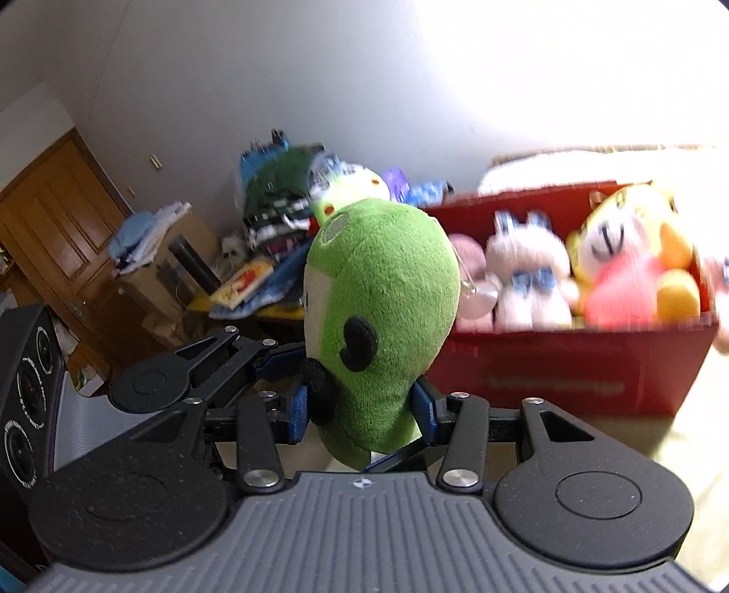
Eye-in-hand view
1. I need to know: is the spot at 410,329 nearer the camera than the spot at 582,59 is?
yes
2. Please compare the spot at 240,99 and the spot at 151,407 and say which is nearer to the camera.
the spot at 151,407
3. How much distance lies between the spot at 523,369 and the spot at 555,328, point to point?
5.0 cm
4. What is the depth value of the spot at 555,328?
18.7 cm
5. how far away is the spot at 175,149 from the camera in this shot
127.5 cm
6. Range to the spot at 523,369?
22.4 cm
